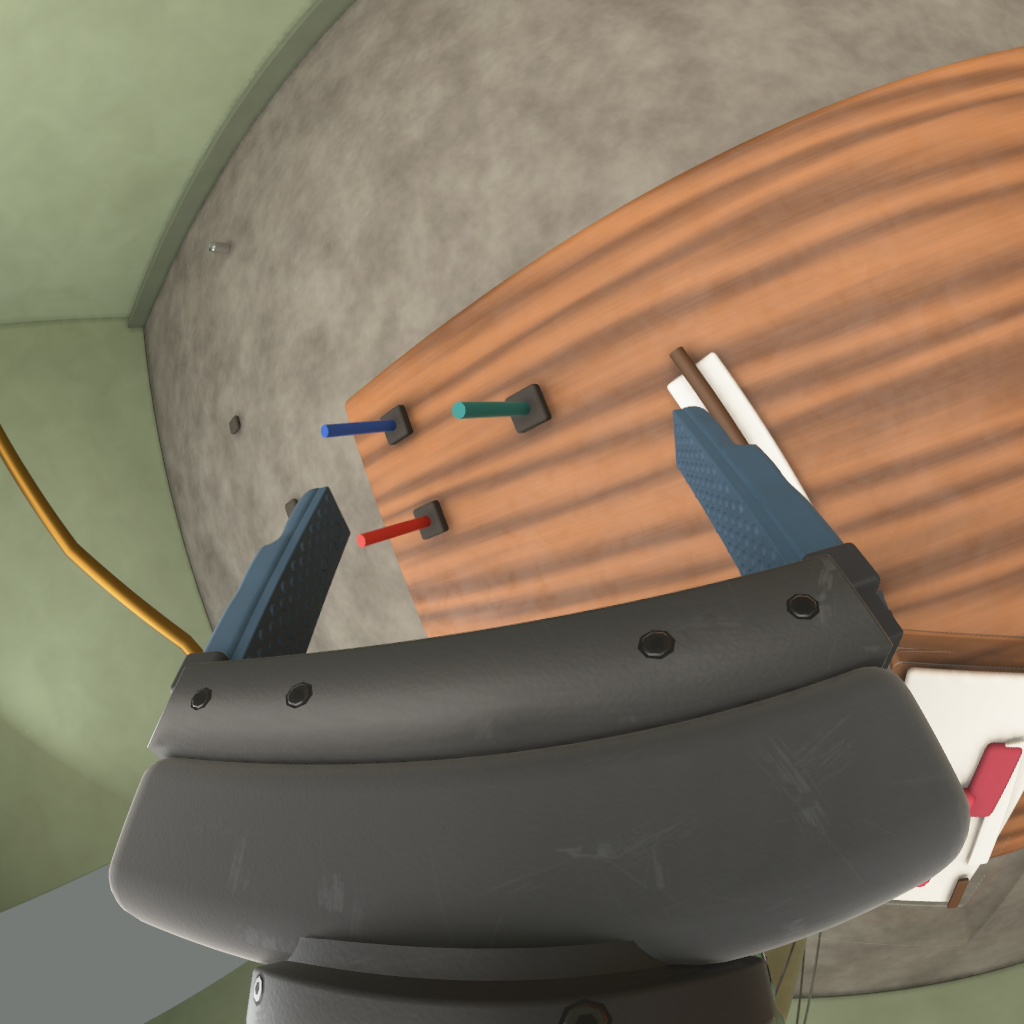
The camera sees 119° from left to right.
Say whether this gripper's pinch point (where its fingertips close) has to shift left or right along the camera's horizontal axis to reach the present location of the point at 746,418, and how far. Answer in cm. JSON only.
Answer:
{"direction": "right", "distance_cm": 22.1}

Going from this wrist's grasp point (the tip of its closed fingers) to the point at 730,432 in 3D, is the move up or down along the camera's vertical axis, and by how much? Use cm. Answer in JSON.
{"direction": "up", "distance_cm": 6.1}

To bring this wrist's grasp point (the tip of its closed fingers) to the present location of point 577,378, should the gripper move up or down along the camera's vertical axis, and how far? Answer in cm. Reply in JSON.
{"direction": "up", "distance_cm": 13.1}

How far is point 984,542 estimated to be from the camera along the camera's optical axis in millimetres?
305

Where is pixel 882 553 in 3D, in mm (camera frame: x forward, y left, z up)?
(368, -347, -39)

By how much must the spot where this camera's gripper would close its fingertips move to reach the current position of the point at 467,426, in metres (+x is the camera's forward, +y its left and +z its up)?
(0.449, 0.052, 0.094)

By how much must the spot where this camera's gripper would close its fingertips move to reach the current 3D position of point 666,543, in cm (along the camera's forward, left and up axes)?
(33.8, -16.3, -4.5)

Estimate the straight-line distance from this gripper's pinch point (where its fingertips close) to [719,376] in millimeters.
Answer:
353

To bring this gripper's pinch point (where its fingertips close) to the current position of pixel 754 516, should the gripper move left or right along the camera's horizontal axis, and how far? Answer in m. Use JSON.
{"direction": "right", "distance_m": 0.054}

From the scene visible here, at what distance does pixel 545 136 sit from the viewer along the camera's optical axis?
3.779 feet

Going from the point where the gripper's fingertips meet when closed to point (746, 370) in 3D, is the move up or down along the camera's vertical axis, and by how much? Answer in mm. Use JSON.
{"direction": "up", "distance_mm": 121}

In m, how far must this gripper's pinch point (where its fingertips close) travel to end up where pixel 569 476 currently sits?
0.39

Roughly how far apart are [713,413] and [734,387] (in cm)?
3.3

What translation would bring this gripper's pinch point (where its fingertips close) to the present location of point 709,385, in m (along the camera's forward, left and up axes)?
(0.272, -0.188, 0.106)

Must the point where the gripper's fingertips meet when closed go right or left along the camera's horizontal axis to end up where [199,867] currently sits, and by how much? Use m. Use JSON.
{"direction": "left", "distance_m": 0.035}

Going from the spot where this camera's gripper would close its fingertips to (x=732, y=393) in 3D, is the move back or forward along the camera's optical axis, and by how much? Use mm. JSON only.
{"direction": "forward", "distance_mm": 265}

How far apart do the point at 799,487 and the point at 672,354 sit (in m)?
0.17

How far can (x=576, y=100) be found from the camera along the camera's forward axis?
42.19 inches

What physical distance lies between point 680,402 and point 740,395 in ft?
0.20

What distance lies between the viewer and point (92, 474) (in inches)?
104.83
